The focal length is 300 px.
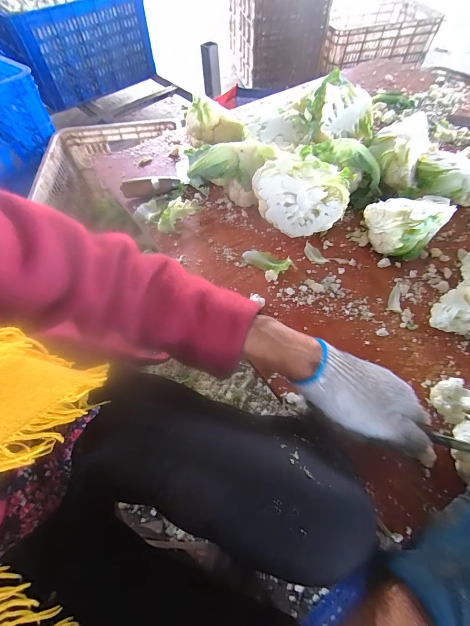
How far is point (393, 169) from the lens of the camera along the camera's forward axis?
1.486 feet

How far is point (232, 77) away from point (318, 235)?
1.57 meters

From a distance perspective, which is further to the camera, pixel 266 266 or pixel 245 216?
pixel 245 216

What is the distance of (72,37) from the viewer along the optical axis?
1022mm

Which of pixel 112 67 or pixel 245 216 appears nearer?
pixel 245 216

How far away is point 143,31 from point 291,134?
3.538ft

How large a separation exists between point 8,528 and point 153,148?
63.2 cm

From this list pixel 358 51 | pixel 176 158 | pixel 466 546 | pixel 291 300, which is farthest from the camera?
pixel 358 51

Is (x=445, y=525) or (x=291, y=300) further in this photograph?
(x=291, y=300)

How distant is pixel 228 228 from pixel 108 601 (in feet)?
1.50

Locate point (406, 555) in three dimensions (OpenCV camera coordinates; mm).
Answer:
(121, 172, 210)

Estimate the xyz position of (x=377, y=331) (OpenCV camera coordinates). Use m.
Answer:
(0.176, 0.022, 0.366)

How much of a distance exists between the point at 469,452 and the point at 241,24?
1.71 m

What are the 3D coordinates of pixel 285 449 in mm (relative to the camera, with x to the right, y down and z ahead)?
(39, 105, 228)

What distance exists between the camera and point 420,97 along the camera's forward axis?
0.66 metres

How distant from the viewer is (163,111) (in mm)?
1426

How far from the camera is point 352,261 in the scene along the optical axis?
42.4cm

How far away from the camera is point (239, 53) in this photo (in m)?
1.44

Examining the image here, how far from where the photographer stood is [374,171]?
17.67 inches

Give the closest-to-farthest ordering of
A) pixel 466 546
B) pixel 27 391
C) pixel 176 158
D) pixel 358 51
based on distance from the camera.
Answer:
pixel 27 391 → pixel 466 546 → pixel 176 158 → pixel 358 51

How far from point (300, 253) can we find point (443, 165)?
256 millimetres

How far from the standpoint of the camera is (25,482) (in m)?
0.25

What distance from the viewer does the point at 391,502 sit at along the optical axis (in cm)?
27.6
